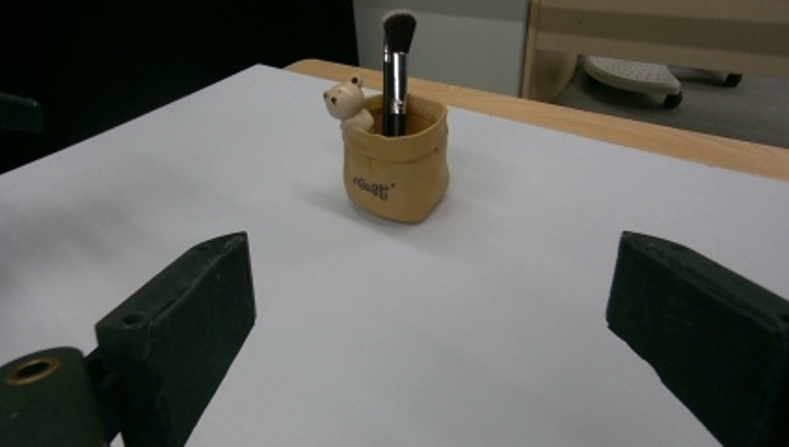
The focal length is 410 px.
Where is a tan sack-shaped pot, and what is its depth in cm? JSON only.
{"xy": [395, 172], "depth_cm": 28.3}
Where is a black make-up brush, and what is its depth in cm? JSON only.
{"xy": [399, 21], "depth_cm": 29.8}
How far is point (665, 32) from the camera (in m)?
1.169
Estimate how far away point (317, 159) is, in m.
0.404
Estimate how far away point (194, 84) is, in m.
1.208
